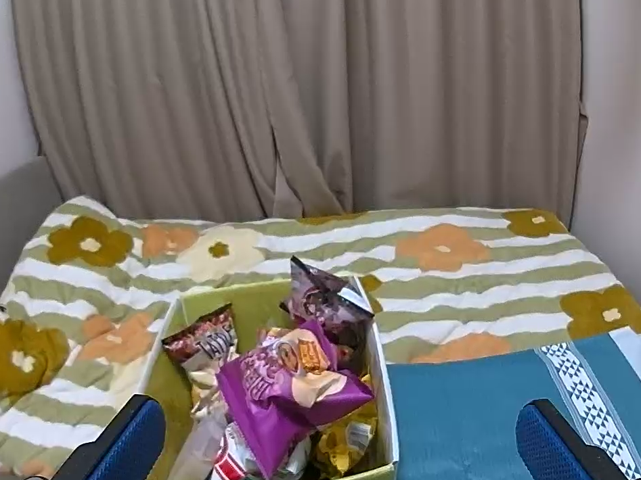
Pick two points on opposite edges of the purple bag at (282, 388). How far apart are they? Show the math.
Actual size ~ 8.2 cm
Endpoints: (252, 349), (313, 428)
Size in pixels = sqrt((313 - 252)**2 + (428 - 349)**2) = 100 px
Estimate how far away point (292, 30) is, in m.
1.164
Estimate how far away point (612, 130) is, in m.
1.056
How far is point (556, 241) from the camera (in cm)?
114.8
